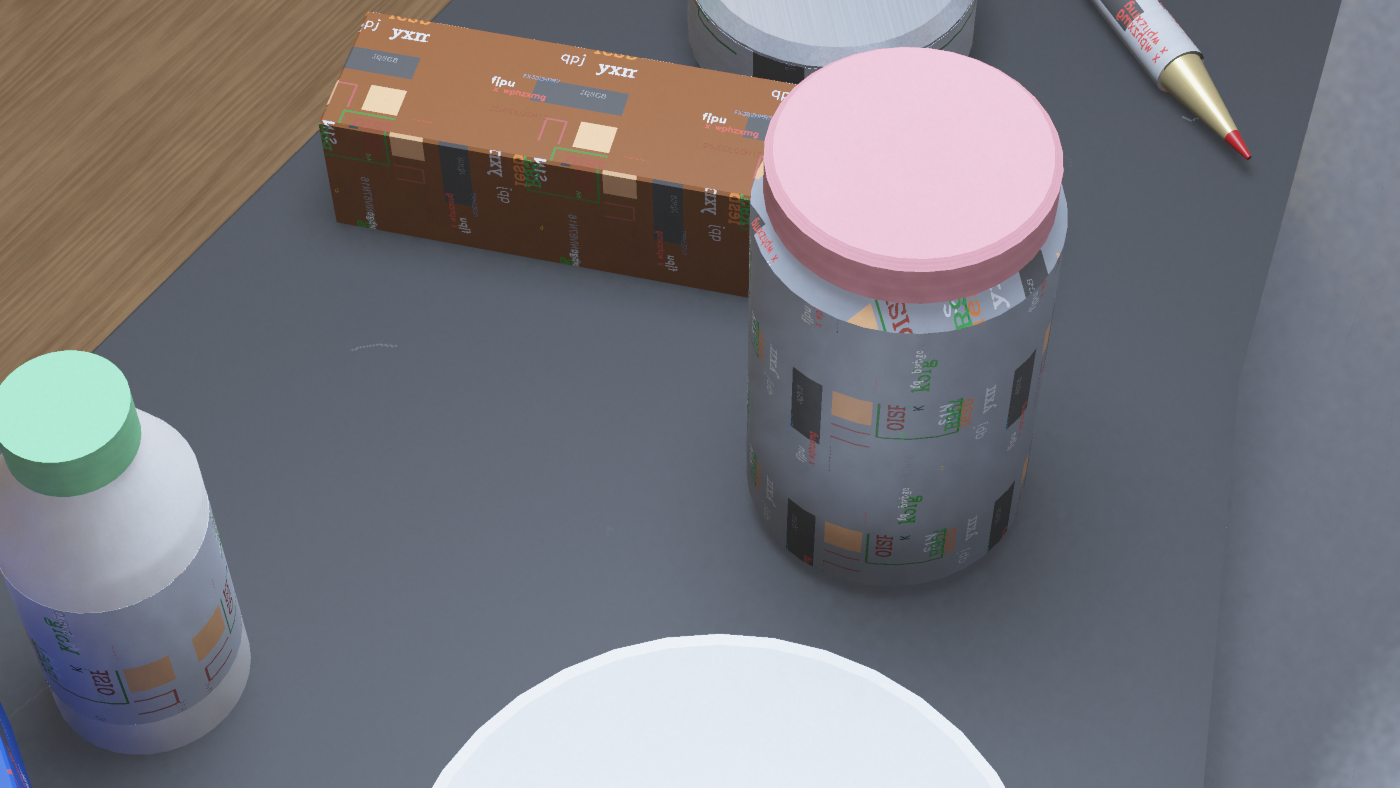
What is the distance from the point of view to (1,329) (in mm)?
1566

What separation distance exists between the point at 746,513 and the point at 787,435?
5.8 centimetres

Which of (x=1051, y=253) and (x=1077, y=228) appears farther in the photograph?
(x=1077, y=228)

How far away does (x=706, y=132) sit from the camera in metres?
0.697

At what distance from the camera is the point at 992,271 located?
564mm

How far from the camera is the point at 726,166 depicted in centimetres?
68.9

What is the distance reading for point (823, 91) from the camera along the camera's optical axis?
0.586 meters

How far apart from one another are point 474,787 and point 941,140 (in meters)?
0.185

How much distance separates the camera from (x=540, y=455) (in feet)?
2.252

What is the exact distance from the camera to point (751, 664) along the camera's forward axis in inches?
24.54

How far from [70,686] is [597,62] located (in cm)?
22.4

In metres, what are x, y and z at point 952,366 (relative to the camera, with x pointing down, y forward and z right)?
(-0.006, 0.582, 0.057)

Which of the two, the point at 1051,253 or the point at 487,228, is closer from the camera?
the point at 1051,253

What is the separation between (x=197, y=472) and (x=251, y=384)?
0.374 ft

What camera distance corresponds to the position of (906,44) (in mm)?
729

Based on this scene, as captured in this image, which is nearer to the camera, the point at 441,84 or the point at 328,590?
the point at 328,590

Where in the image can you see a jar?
(900,311)

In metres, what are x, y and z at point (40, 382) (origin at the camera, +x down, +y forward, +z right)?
(-0.002, 0.563, -0.143)
